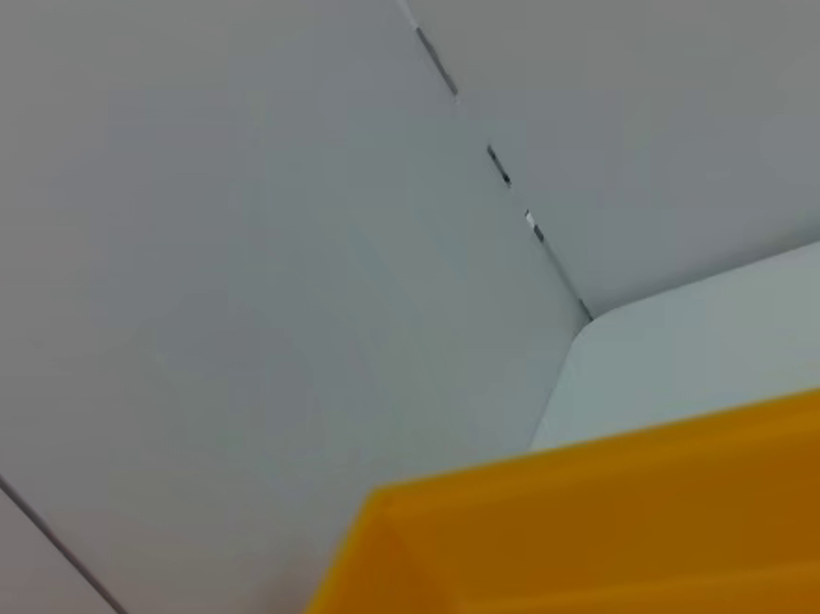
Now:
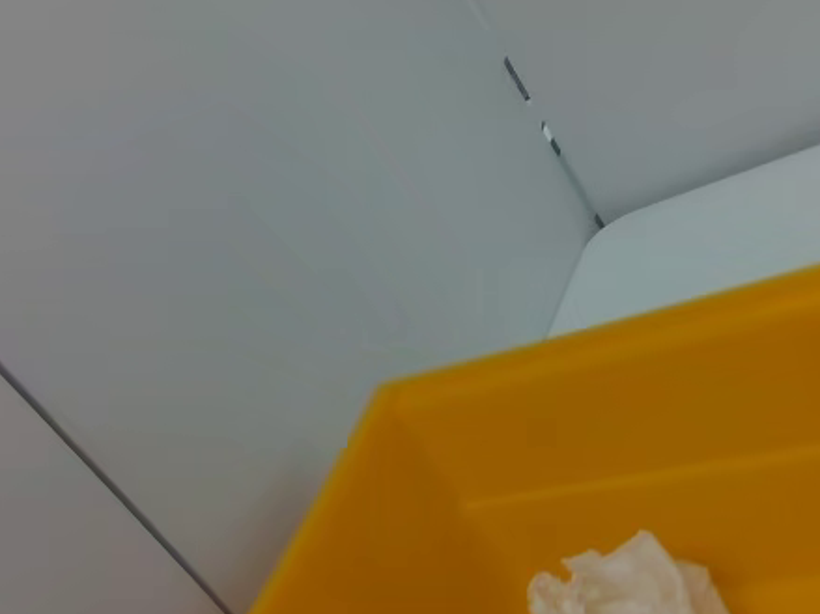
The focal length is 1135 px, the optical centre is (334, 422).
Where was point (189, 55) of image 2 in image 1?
[187, 161]
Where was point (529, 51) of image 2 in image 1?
[517, 148]
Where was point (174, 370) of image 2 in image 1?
[168, 473]
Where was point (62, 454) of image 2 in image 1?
[55, 563]
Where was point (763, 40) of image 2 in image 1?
[745, 142]
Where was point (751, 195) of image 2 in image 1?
[736, 292]
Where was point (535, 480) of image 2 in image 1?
[526, 587]
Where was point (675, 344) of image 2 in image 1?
[665, 462]
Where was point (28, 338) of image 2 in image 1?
[24, 447]
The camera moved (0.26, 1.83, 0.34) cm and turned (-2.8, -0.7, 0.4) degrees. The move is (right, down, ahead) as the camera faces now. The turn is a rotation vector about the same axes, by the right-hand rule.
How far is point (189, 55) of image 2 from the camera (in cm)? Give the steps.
Same point in image 1: (187, 161)
Lens distortion: small
Corrected for the turn = (187, 161) rotated by (2.8, 0.7, -0.4) degrees = (197, 103)
Disparity in y = 103 − 55 = 48 px
Pixels from centre = 103 − 422 = -319 px
Depth = (focal length × move down − pixels from centre × move ahead) ÷ disparity = (1135 × 1.83 − (-319) × 0.34) ÷ 48 = (2077.05 − (-108.46)) ÷ 48 = 2185.51 ÷ 48 = 45.5 cm
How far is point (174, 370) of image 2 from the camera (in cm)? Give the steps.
Same point in image 1: (168, 473)
Lens distortion: small
Corrected for the turn = (168, 473) rotated by (2.8, 0.7, -0.4) degrees = (182, 419)
Disparity in y = 419 − 370 = 49 px
Pixels from centre = 419 − 422 = -3 px
Depth = (focal length × move down − pixels from centre × move ahead) ÷ disparity = (1135 × 1.83 − (-3) × 0.34) ÷ 49 = (2077.05 − (-1.02)) ÷ 49 = 2078.07 ÷ 49 = 42.4 cm
